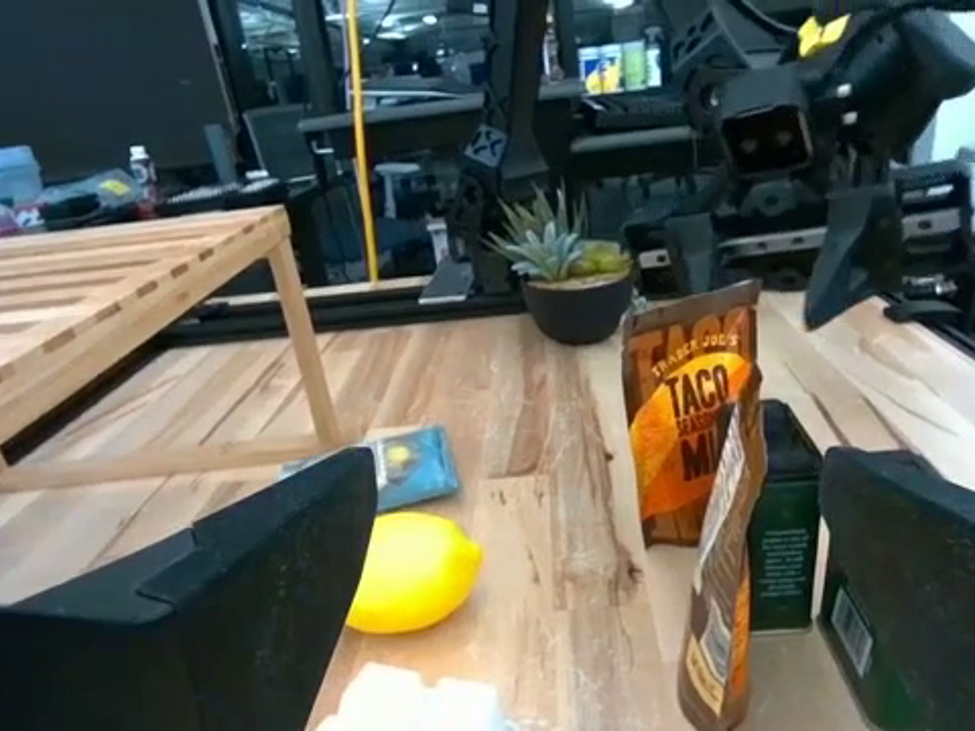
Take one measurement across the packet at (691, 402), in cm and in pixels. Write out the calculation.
True size ≈ 12.9 cm
Opposite edges: (691, 297), (691, 545)
Size in the image = 545 - 297 = 248 px
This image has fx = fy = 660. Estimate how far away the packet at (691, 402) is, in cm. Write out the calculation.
Distance from the camera = focal length · true size / size in the image = 660 · 12.9 / 248 = 34.3 cm
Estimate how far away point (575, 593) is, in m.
0.33
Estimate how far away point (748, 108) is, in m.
0.33
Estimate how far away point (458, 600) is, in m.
0.31
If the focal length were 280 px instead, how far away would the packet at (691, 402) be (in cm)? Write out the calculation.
Distance from the camera = focal length · true size / size in the image = 280 · 12.9 / 248 = 14.6 cm
